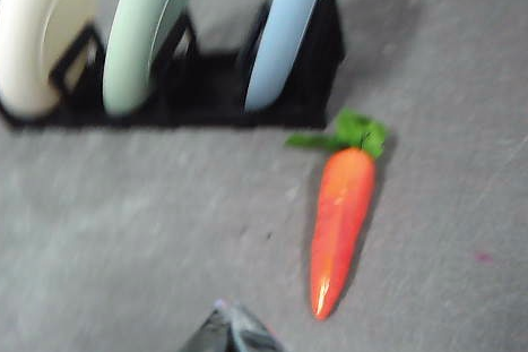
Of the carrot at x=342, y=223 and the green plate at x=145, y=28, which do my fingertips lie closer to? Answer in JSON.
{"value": "carrot"}

